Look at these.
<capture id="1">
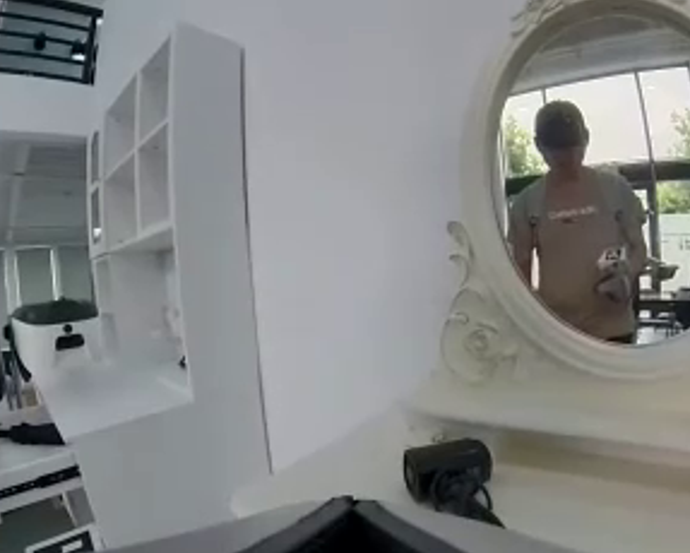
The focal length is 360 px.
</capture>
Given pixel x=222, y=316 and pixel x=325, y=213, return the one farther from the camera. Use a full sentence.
In terms of distance to the camera, between pixel x=222, y=316 and pixel x=325, y=213 the larger belongs to pixel x=222, y=316.

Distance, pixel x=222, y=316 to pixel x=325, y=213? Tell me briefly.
Straight-line distance, pixel x=222, y=316 to pixel x=325, y=213: 44.1 cm.

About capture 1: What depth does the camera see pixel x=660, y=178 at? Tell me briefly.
The range from the camera to pixel x=660, y=178 is 46.3 cm.

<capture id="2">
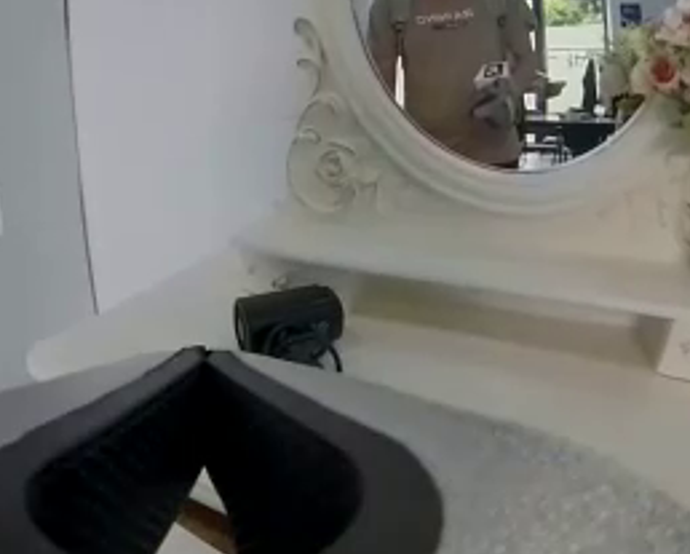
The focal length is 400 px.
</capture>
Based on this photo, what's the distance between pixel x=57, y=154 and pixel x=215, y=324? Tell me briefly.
The distance from pixel x=57, y=154 to pixel x=215, y=324 is 70.3 cm.

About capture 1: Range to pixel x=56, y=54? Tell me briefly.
The distance from the camera to pixel x=56, y=54 is 255.8 cm.

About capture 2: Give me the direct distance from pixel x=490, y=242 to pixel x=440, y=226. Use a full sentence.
Taking depth into account, pixel x=490, y=242 and pixel x=440, y=226 are 7.0 cm apart.

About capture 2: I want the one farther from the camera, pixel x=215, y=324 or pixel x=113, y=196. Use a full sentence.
As for pixel x=215, y=324 and pixel x=113, y=196, the farther away is pixel x=113, y=196.

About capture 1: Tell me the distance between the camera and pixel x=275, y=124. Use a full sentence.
From where the picture was taken, pixel x=275, y=124 is about 103.6 cm away.

